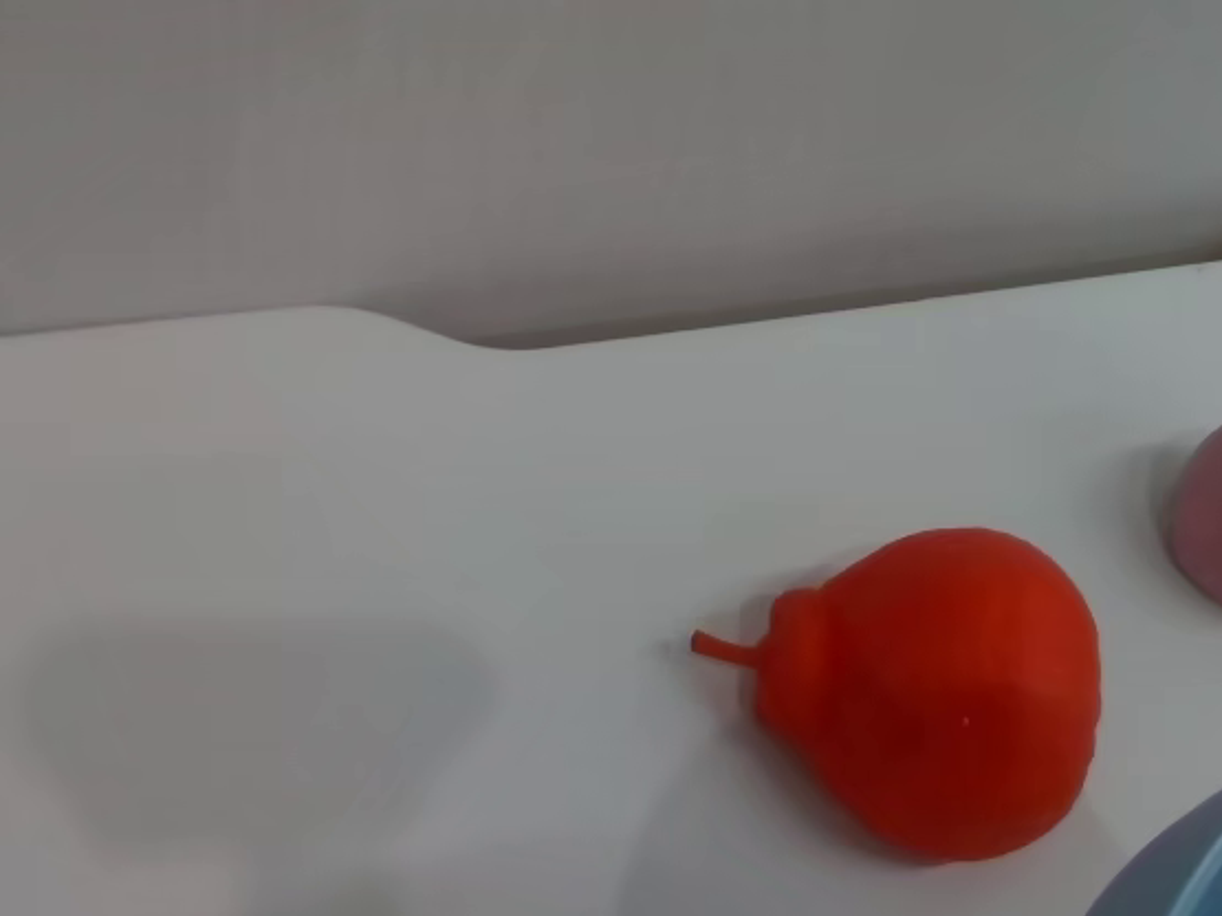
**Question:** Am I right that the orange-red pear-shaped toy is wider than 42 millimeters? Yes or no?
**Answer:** Yes.

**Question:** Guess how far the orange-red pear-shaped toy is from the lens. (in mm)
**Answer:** It's roughly 318 millimeters from the lens.

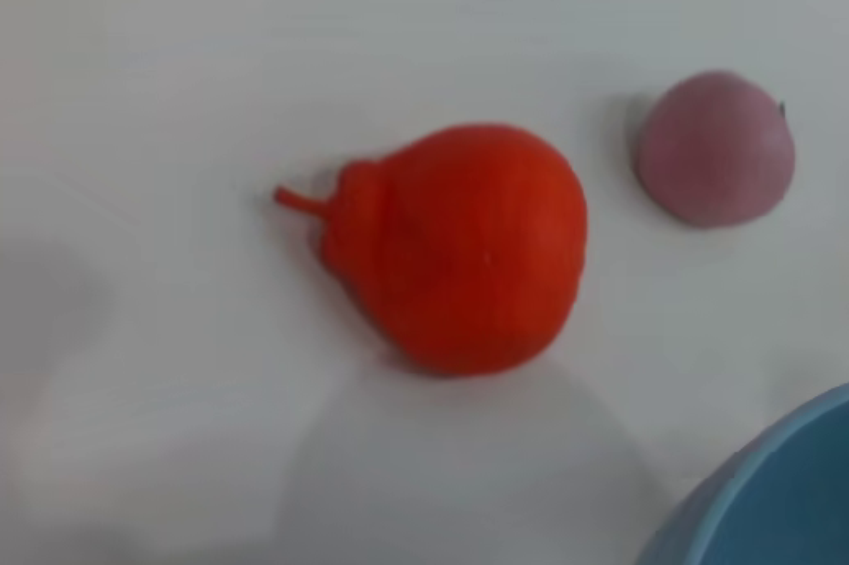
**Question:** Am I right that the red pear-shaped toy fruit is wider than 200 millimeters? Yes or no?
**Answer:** No.

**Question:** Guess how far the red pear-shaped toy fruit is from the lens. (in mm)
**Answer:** It's roughly 303 millimeters from the lens.

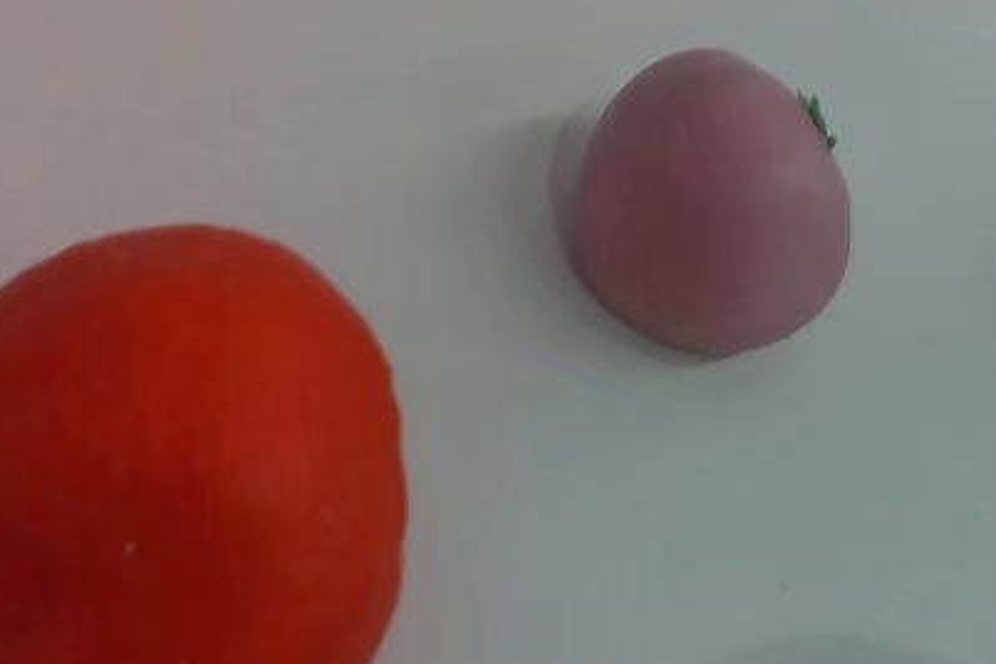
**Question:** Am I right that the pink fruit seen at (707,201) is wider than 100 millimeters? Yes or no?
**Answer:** No.

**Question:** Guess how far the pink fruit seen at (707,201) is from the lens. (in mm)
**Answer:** It's roughly 300 millimeters from the lens.

